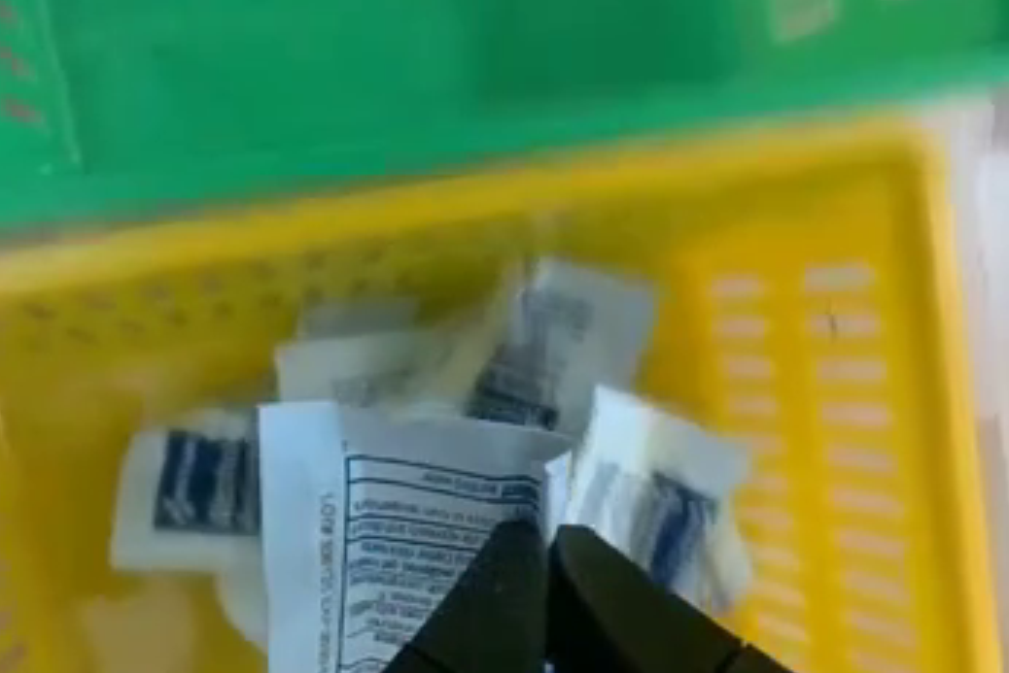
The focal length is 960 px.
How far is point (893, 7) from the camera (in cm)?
15.3
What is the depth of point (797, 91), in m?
0.128
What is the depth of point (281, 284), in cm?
13.8
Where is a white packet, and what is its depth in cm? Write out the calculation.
Position in the image: (182, 531)
Edges: (185, 418), (185, 569)
Size in the image = 569 - 418 = 151 px
Physical size ≈ 2.4 cm
Distance = focal length * physical size / size in the image = 960 * 2.4 / 151 = 15.3 cm
